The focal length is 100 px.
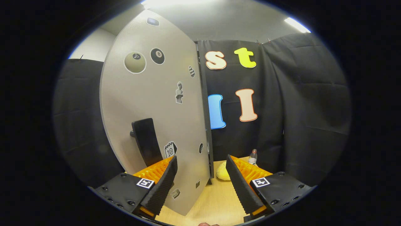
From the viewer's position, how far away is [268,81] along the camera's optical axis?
29.04 inches

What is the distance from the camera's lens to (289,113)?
2.156ft

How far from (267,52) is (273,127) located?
0.860m

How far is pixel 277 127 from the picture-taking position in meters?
0.752

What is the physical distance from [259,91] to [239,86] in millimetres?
194

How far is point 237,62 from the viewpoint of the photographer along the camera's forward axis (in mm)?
771

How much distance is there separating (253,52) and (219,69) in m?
0.465

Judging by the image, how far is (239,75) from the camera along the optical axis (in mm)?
785

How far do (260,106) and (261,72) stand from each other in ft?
1.217

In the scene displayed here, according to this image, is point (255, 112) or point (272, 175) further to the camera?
point (255, 112)

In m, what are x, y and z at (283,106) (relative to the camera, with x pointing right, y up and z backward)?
(0.719, 0.108, -0.706)

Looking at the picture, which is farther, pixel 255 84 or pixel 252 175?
pixel 255 84

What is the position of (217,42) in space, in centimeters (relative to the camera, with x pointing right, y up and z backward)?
(15.2, 85.4, -75.6)

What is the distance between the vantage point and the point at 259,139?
0.817 m

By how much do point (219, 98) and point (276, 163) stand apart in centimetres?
94.5

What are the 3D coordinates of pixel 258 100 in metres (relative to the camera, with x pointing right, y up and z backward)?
(0.482, 0.170, -0.788)

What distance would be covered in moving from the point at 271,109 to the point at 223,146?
0.569 m

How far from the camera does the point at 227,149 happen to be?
0.858 meters

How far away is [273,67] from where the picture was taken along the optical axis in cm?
69.2

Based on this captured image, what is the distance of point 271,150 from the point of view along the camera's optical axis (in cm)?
78.4
